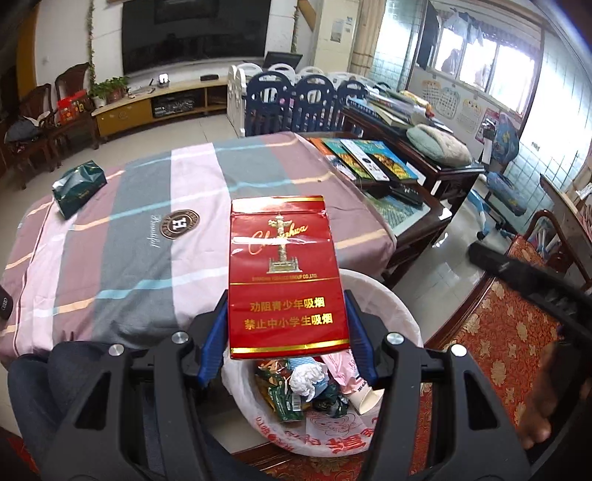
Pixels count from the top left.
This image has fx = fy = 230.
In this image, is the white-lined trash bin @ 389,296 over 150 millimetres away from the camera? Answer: yes
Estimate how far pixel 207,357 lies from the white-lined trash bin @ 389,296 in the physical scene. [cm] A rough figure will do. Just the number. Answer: 33
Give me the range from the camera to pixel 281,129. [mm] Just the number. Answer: 1693
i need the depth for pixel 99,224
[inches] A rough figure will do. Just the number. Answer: 15
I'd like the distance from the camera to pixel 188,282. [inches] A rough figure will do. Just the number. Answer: 13
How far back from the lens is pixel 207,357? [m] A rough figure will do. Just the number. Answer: 0.07
